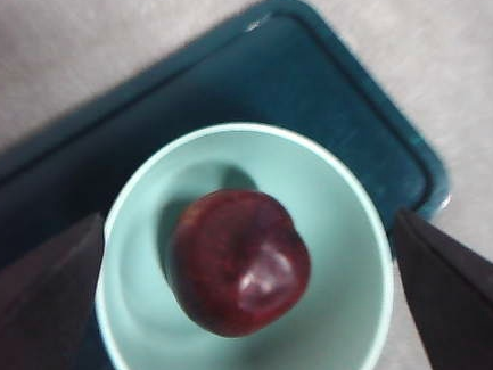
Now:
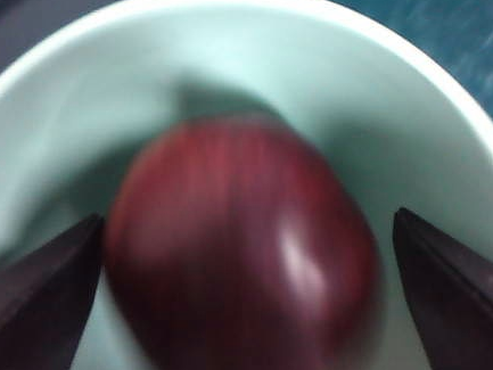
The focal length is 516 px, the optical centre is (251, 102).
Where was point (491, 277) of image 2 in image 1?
on the gripper
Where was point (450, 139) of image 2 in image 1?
[352, 215]
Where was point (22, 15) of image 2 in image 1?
[113, 126]
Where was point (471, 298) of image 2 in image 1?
on the gripper
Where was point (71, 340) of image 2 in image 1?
on the gripper
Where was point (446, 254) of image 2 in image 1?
on the gripper
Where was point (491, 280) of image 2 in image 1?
on the gripper
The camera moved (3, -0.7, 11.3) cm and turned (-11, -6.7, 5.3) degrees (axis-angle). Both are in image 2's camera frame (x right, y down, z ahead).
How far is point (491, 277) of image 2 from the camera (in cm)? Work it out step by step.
In image 1: it moves with the camera, so can't triangulate
Depth by eye ~ 8.8 cm
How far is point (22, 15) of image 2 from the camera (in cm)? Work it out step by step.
In image 1: (113, 126)
Lens distortion: small
Corrected for the turn = (113, 126) rotated by (11, 6.7, -5.3) degrees = (173, 37)
Disparity in x = 173 - 22 = 151 px
Pixels from centre = 173 - 251 = -78 px
Depth = (focal length * move right - pixels from centre * move ahead) / disparity = (516 * 3 - (-78) * 11.3) / 151 = (1548 - (-881.4)) / 151 = 2429.4 / 151 = 16.1 cm
